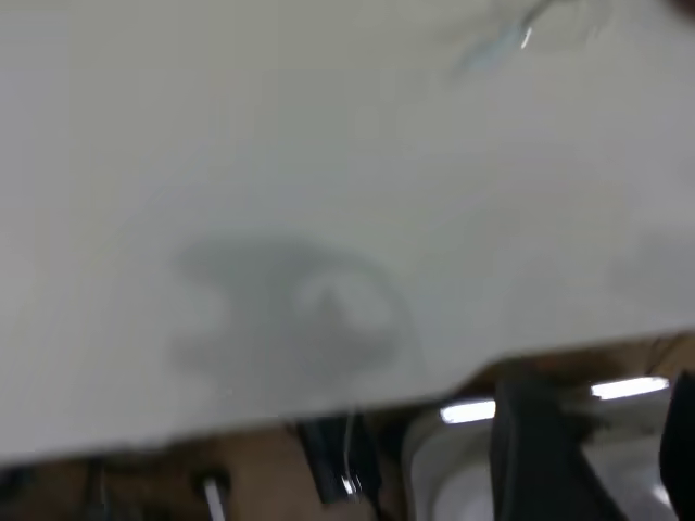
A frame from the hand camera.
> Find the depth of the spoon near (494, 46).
51.1 centimetres
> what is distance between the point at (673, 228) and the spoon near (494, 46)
19.9 centimetres
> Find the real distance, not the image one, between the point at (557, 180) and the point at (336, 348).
21.5 centimetres
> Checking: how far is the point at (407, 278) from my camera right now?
51.2 centimetres
